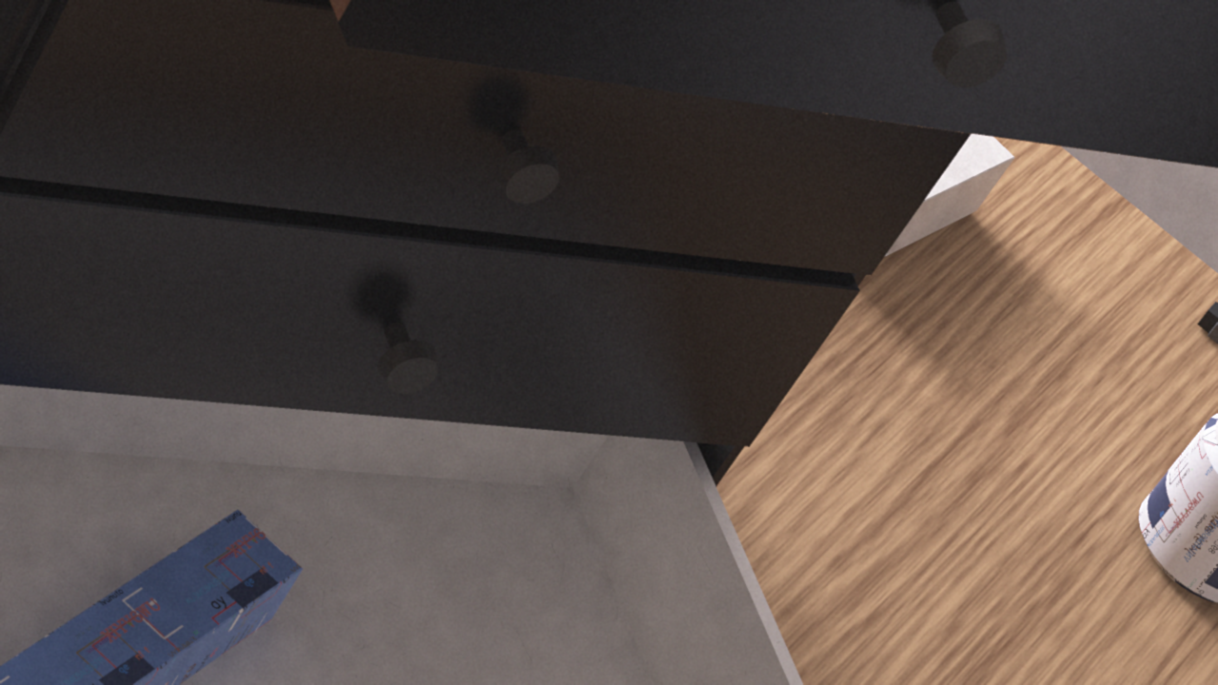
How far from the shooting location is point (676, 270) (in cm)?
183.2

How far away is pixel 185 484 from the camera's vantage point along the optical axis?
193.3cm

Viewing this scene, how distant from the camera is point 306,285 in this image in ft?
5.76

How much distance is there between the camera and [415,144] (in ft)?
5.61

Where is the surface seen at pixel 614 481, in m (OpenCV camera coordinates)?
(0.003, 0.071, 2.035)

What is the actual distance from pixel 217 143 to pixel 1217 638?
81.2 centimetres

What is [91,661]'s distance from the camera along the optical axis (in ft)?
5.79

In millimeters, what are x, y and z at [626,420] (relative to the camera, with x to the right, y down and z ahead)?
(8, 37, 1905)

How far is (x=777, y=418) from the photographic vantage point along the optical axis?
2.21 meters

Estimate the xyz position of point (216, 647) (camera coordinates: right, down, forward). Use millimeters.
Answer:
(-181, 141, 1842)

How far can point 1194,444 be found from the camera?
7.402ft

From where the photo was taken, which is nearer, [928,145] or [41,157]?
[41,157]

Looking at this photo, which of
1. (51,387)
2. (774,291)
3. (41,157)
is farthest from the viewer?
(774,291)

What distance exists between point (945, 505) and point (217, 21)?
0.73 metres

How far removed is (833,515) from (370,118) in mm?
562

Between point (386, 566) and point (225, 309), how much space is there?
0.821 feet

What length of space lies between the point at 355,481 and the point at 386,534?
3.4 cm

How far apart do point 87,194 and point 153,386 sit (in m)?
0.13

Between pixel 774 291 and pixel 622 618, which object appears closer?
pixel 774 291

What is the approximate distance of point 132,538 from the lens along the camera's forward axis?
189.0 centimetres

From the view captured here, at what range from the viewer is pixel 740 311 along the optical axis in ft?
6.14

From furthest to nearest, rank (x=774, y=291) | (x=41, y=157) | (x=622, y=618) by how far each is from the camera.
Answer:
(x=622, y=618) → (x=774, y=291) → (x=41, y=157)
